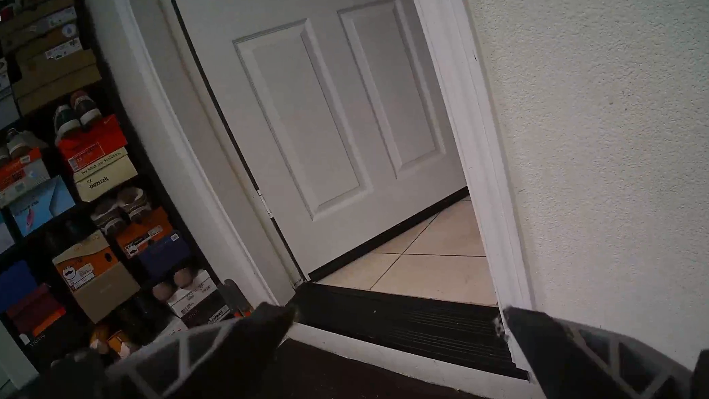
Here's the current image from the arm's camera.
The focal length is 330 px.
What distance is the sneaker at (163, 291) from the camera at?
1122 millimeters
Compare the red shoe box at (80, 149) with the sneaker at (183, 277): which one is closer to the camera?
The red shoe box
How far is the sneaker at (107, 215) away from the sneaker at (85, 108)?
363 millimeters
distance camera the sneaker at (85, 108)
867 millimeters
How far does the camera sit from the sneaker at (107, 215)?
979 millimeters
